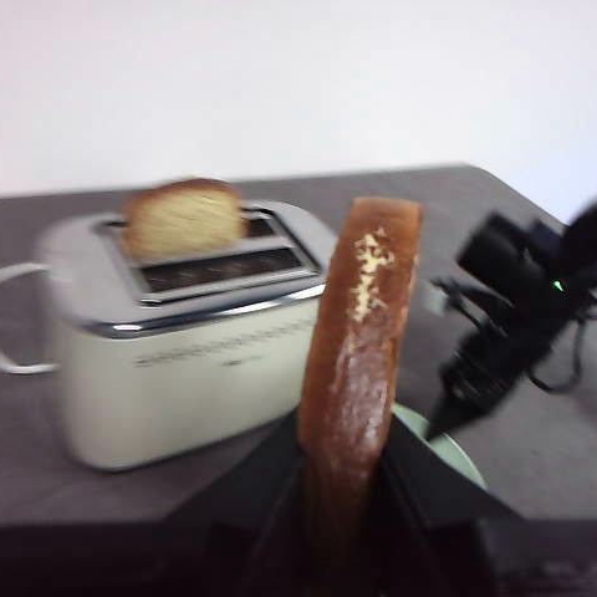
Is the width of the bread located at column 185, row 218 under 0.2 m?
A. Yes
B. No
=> A
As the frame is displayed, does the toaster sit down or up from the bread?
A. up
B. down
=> B
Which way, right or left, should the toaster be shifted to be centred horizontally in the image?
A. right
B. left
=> A
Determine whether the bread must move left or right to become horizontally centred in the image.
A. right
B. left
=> A
